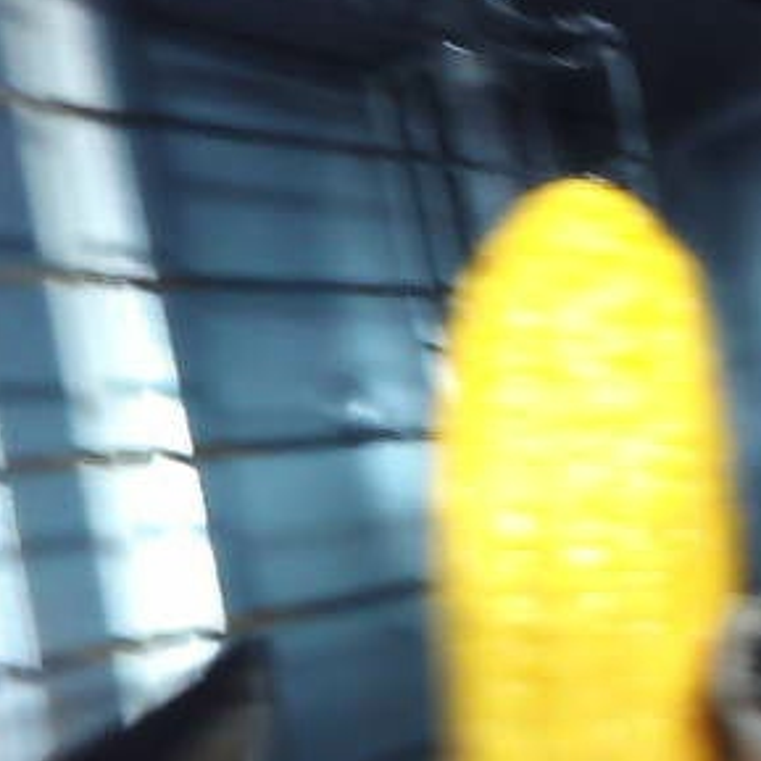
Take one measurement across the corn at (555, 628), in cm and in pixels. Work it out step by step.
Real size ≈ 3.2 cm
Opposite edges: (441, 628), (717, 628)
Size in the image = 717 - 441 = 276 px
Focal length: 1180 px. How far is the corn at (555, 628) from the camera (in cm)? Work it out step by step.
Distance = focal length × real size / size in the image = 1180 × 3.2 / 276 = 13.7 cm
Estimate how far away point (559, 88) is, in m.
0.298
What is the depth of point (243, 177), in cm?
25.3
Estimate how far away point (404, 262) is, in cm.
28.0
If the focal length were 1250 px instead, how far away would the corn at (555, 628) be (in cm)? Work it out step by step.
Distance = focal length × real size / size in the image = 1250 × 3.2 / 276 = 14.5 cm
